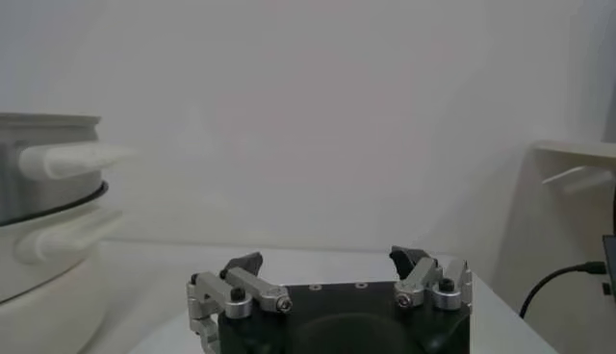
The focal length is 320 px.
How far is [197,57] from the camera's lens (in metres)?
0.519

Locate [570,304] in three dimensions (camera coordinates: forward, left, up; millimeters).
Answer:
(515, -427, -199)

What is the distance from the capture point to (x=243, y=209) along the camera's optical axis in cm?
57.1

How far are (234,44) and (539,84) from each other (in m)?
0.496

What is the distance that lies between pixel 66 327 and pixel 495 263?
24.72 inches

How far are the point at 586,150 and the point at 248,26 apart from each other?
522 mm

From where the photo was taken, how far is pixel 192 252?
1.793 ft

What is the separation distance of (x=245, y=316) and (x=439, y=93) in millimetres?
489

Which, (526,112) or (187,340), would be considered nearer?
(187,340)

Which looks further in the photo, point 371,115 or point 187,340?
point 371,115

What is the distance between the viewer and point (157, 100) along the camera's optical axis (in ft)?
1.754

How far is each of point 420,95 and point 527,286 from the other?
0.397 meters

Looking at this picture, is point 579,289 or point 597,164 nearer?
point 597,164

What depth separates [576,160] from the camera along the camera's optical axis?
468mm

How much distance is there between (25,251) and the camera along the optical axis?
0.229m

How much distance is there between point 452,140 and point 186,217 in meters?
0.487

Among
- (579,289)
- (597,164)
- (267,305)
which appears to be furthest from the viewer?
(579,289)

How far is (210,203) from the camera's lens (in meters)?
0.570

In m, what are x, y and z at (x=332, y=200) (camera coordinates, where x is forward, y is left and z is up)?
(0.562, -0.039, -0.031)

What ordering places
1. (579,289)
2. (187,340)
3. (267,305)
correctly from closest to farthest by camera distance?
(267,305) < (187,340) < (579,289)

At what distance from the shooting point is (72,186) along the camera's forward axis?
27.3 centimetres

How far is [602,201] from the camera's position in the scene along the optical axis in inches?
17.96

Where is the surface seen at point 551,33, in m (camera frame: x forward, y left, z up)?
(0.488, -0.374, 0.233)
